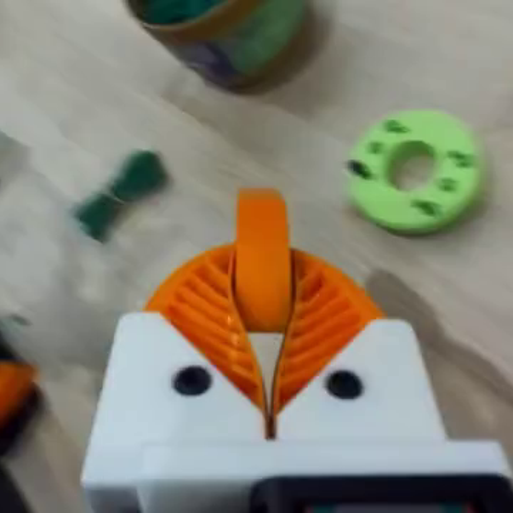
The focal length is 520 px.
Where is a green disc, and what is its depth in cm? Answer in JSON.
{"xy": [419, 211], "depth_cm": 35.4}
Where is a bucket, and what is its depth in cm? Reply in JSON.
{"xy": [230, 43], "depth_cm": 39.8}
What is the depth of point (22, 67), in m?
0.628
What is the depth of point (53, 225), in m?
0.522
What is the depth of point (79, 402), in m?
0.441
